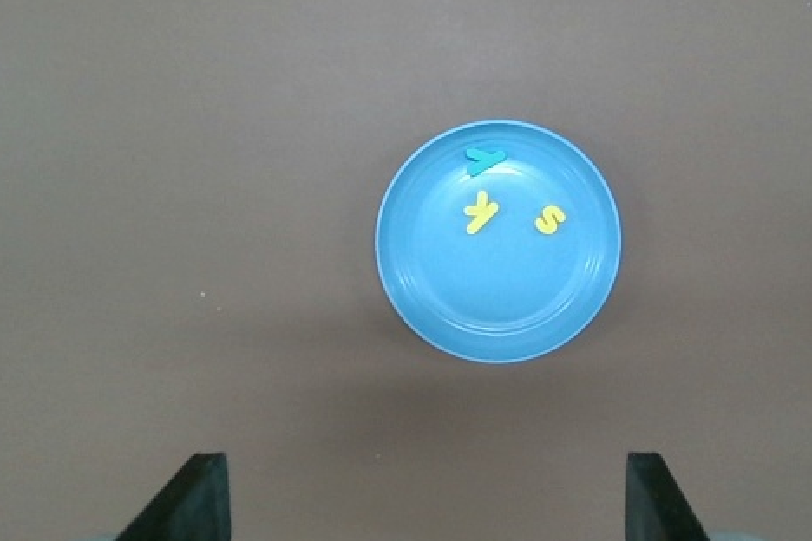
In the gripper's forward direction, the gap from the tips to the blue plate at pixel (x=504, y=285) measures 0.398 metres.
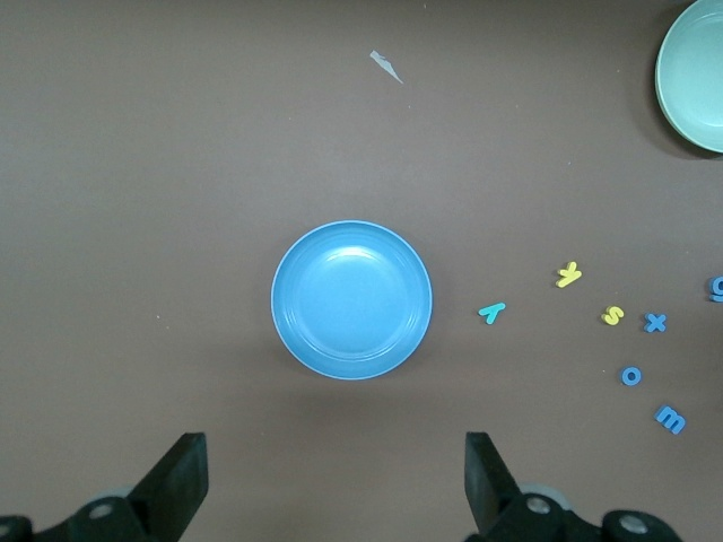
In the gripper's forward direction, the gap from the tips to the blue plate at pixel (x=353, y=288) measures 0.394 metres.
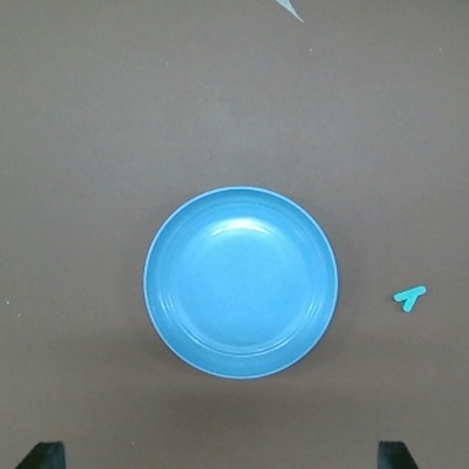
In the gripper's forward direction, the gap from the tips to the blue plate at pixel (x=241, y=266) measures 0.395 metres.
